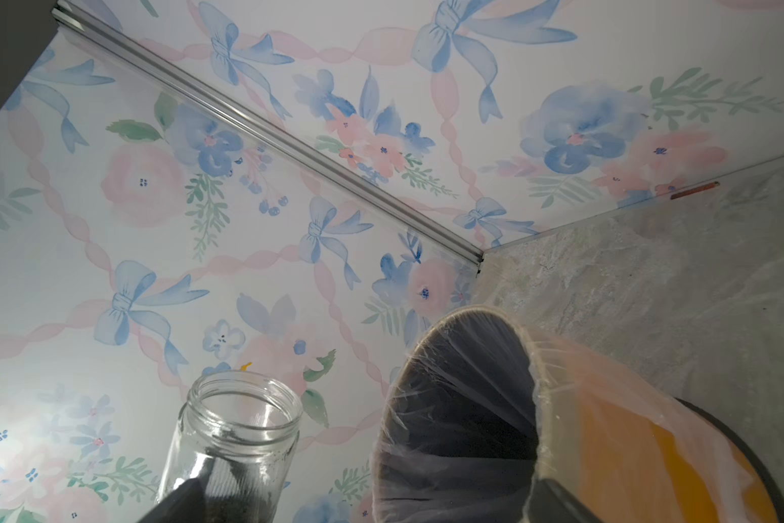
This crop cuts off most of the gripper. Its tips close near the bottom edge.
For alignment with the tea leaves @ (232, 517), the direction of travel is left.
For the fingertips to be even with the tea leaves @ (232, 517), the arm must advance six centimetres.
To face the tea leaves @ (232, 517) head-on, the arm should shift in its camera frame down.
